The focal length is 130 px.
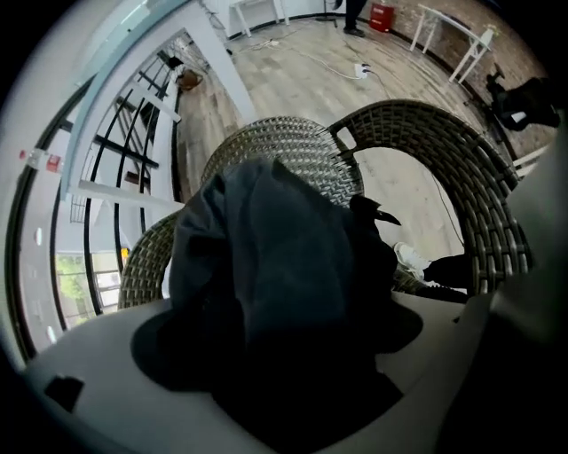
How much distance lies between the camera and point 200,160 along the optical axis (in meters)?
0.808

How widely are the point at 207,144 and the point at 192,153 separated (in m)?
0.154

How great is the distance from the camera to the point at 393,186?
571 millimetres

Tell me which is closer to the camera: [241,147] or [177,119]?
[241,147]

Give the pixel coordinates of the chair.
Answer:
[461, 168]

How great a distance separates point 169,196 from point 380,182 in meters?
1.284

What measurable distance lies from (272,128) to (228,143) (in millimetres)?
122

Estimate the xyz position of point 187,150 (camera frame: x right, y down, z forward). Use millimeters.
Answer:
(-785, -608, 855)

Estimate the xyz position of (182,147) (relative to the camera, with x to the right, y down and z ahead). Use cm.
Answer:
(-87.3, -66.3, 87.7)

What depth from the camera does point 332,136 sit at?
276 millimetres

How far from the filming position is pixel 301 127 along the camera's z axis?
11.24 inches

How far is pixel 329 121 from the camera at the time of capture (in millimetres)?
669

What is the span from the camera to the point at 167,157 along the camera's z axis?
2.595ft

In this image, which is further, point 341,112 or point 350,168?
point 341,112

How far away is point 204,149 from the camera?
2.662 ft

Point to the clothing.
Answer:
(285, 258)

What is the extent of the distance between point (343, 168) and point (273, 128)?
0.653 feet

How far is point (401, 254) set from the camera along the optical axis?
521 mm

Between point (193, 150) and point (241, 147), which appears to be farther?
point (193, 150)
